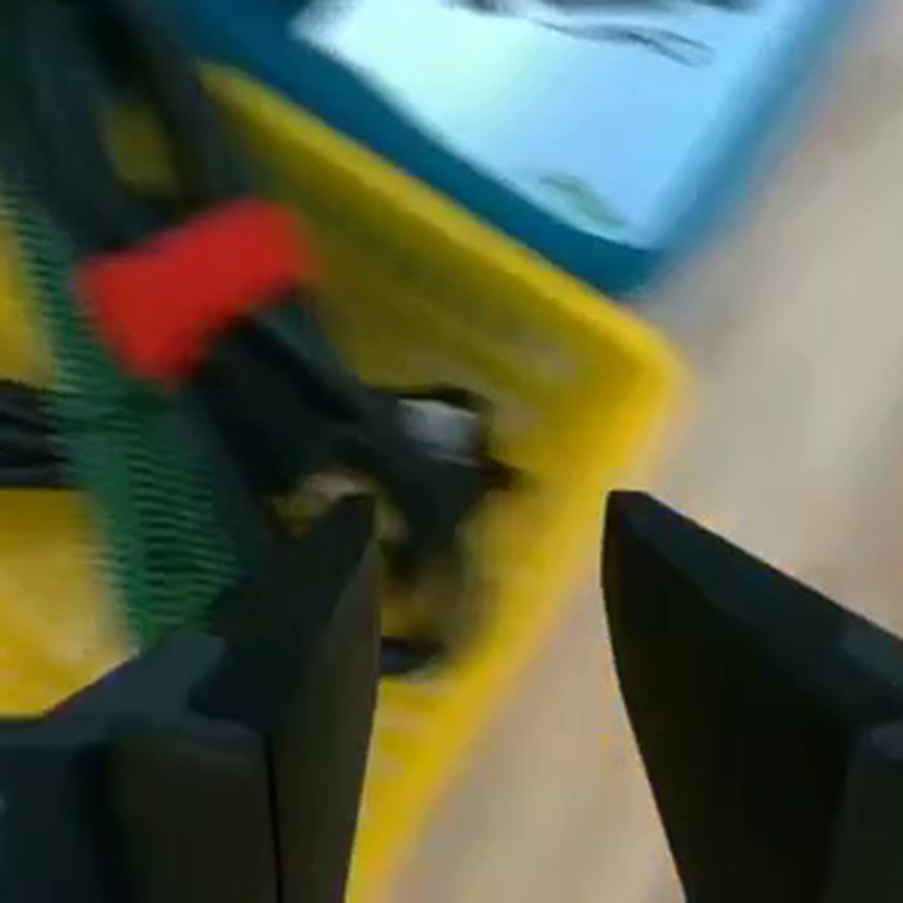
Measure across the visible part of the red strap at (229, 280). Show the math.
True size ≈ 3.3 cm
Opposite edges: (104, 333), (305, 249)
Apparent size = √((305 - 104)² + (333 - 249)²) = 218 px
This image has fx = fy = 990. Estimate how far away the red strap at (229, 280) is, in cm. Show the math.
Distance from the camera = focal length × true size / apparent size = 990 × 3.3 / 218 = 15.0 cm
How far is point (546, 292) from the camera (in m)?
0.16
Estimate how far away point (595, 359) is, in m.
0.17
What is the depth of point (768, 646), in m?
0.07
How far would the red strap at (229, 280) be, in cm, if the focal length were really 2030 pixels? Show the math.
Distance from the camera = focal length × true size / apparent size = 2030 × 3.3 / 218 = 30.7 cm
